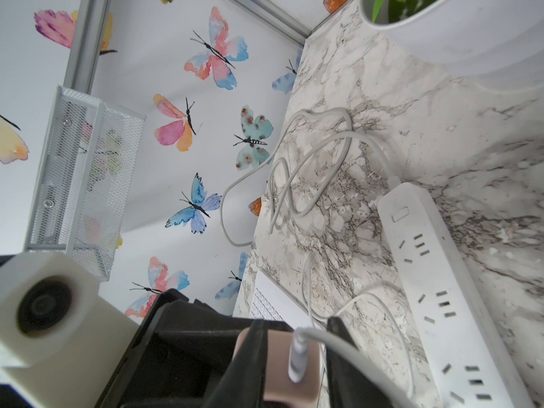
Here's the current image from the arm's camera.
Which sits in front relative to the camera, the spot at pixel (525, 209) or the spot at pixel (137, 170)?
the spot at pixel (525, 209)
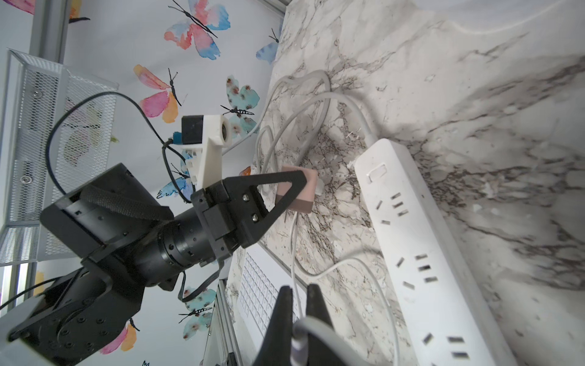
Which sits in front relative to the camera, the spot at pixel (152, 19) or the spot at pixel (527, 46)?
the spot at pixel (527, 46)
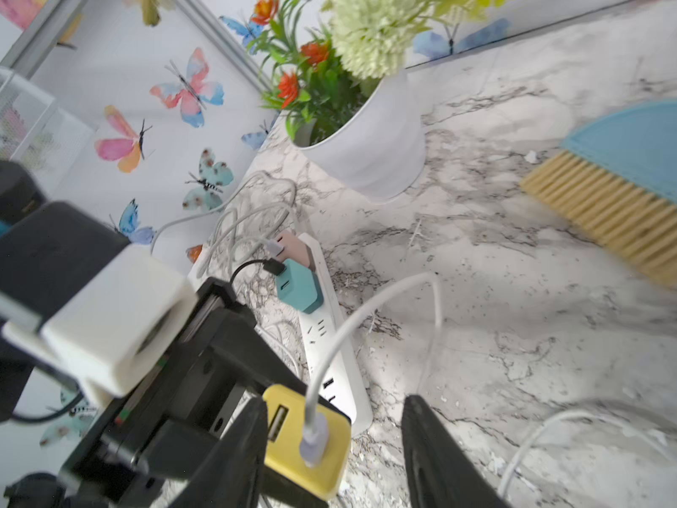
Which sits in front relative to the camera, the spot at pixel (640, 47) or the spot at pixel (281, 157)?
the spot at pixel (640, 47)
